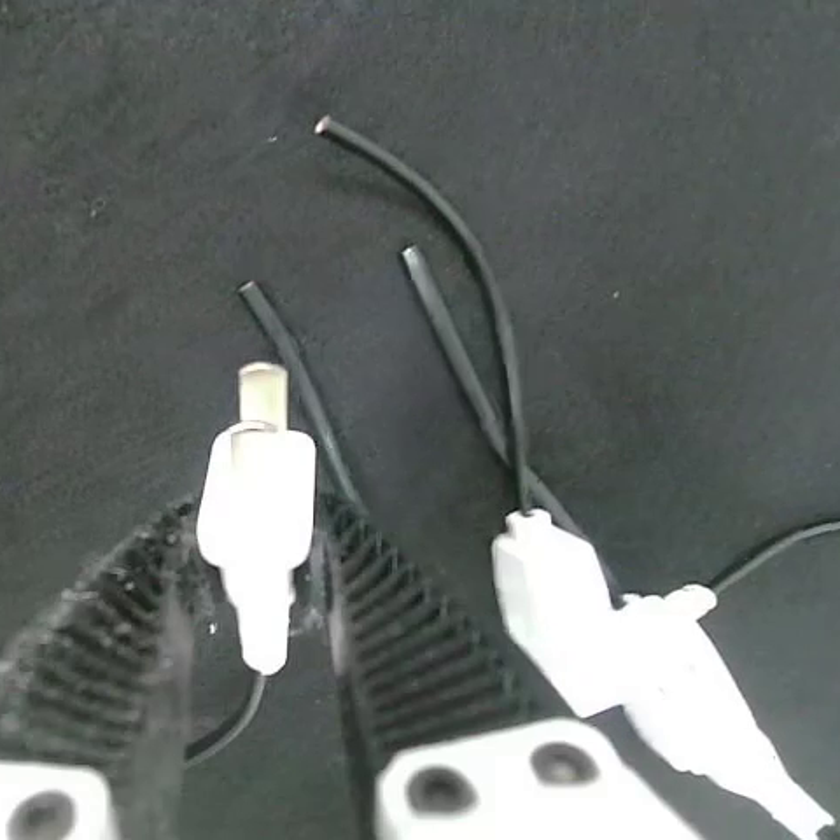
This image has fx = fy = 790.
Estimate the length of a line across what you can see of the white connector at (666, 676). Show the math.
Actual span ≈ 4.9 cm
Endpoints: (637, 730), (713, 592)
Span in pixels = √((713 - 637)² + (730 - 592)²) = 158 px
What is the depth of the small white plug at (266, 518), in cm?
12.6
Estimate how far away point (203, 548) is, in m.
0.121
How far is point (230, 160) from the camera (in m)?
0.194
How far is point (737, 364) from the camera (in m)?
0.244
